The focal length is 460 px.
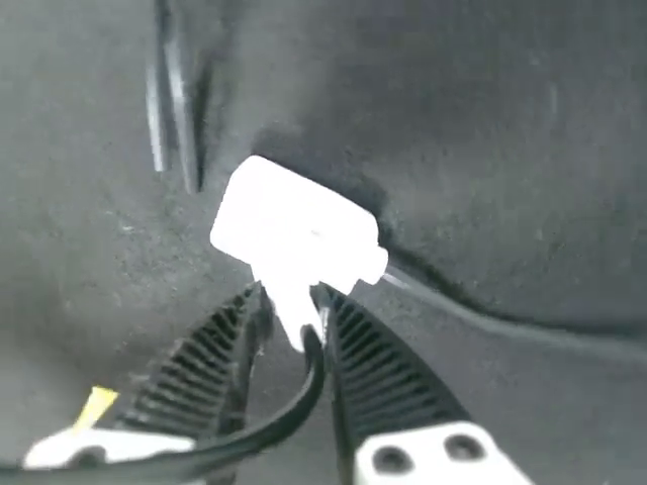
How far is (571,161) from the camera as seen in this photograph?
0.138 meters

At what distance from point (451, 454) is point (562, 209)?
0.320ft

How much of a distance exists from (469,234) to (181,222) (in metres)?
0.101

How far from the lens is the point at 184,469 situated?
0.238ft

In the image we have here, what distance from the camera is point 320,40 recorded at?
5.23 inches

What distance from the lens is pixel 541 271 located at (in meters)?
0.156

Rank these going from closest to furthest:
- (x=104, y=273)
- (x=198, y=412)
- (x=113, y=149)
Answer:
(x=198, y=412), (x=113, y=149), (x=104, y=273)

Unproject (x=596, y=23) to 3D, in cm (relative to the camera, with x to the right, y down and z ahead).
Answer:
(7.4, -5.6, 12.2)

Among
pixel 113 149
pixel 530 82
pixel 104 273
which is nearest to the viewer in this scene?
pixel 530 82

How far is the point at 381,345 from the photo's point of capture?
106 millimetres

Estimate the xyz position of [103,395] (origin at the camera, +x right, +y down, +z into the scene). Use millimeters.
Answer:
(-98, 73, 211)

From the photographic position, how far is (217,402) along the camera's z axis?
88 mm

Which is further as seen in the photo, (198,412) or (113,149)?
(113,149)

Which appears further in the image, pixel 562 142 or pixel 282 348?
pixel 282 348

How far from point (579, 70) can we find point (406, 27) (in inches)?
1.93

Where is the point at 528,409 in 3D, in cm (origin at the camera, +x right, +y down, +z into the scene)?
(8.4, 6.9, 18.4)

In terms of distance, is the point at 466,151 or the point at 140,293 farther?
the point at 140,293

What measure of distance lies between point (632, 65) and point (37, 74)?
0.178 meters

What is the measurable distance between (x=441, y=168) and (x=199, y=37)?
0.272 ft

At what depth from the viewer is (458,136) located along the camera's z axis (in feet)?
0.458

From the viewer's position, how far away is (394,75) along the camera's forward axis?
0.134 metres

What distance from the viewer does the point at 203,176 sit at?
0.515 feet

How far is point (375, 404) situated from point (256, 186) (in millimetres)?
80
